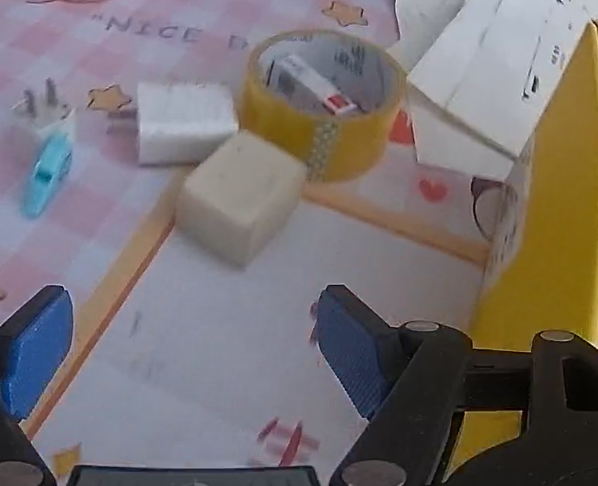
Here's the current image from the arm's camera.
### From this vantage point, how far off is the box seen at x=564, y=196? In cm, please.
22

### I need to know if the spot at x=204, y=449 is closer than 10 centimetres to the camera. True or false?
False

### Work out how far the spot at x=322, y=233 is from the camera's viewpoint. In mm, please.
311

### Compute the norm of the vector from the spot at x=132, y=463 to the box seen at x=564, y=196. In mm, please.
192

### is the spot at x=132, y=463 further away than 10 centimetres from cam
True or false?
True

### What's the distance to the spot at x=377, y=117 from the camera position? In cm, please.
31

